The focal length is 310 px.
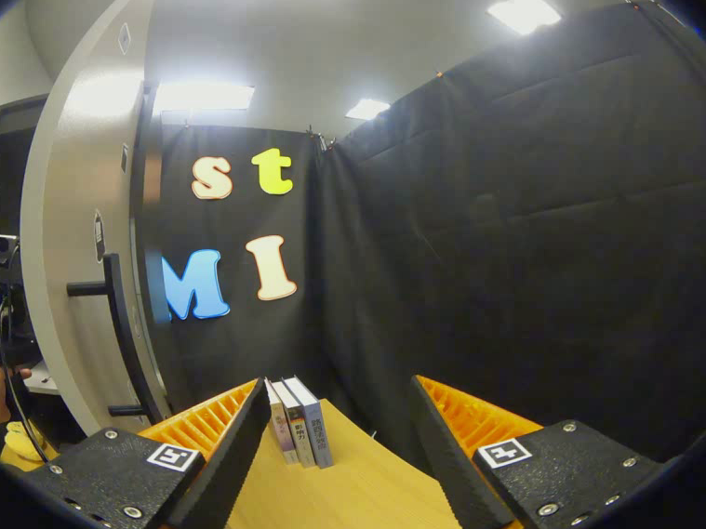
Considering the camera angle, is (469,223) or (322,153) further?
(322,153)

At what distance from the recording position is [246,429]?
0.342ft

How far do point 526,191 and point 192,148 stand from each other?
1367mm

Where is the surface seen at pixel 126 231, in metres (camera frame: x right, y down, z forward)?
(-0.327, -0.050, 0.335)

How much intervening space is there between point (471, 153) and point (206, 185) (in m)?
1.054

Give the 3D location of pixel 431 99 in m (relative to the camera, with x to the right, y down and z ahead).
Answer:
(0.285, -0.648, 0.866)

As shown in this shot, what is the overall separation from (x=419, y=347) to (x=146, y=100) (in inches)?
40.46

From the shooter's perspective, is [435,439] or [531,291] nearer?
[435,439]

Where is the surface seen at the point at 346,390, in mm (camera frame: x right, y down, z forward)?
(-20, 582, 1104)

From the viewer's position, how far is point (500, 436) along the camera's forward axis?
0.081 m

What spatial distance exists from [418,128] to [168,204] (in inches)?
40.60

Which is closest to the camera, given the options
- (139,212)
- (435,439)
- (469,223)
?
(435,439)

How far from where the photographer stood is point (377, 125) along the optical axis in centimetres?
111.9

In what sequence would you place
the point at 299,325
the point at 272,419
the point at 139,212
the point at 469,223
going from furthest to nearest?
the point at 299,325, the point at 469,223, the point at 272,419, the point at 139,212

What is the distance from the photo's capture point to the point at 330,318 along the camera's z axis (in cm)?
116.0

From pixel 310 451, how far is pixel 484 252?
2.271 ft

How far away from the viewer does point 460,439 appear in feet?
0.282

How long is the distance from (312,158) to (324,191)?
27.6 centimetres

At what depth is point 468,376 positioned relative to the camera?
2.515ft

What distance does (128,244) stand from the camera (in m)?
0.349

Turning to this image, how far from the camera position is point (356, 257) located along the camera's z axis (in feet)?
3.815

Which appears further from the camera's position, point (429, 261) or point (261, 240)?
point (261, 240)

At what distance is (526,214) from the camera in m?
0.623
